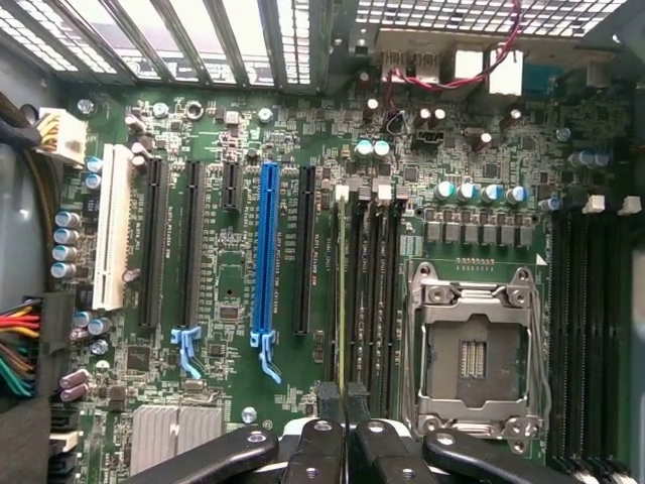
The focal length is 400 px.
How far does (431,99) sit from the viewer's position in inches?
8.90

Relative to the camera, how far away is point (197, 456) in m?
0.081

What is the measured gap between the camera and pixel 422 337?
21.6 centimetres

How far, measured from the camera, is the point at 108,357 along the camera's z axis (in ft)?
0.708

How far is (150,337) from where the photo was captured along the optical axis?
21.7cm

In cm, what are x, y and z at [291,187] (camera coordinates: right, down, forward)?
(-1.7, -3.3, 22.3)

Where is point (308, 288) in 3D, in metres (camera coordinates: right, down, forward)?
(-0.007, 0.023, 0.216)

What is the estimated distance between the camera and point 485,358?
0.220 metres

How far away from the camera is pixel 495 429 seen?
0.707 ft

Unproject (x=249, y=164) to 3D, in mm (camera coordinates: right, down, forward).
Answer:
(-41, -46, 223)

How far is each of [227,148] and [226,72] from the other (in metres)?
0.040

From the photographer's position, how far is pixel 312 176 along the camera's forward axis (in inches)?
8.51

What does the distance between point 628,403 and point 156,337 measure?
0.266 metres

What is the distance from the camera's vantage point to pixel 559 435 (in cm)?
21.7

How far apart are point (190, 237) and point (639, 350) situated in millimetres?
257

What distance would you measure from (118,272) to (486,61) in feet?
0.726

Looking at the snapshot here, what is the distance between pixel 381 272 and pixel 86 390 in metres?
0.174

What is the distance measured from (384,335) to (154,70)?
188 millimetres
